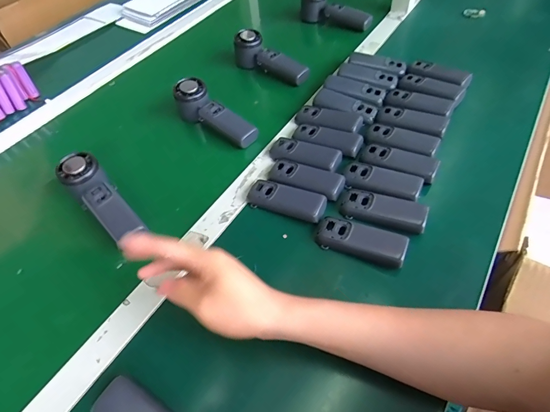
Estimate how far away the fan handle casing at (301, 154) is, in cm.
51.2
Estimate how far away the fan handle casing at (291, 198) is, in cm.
46.2
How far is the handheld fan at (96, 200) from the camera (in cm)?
46.3
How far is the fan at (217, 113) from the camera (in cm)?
56.1
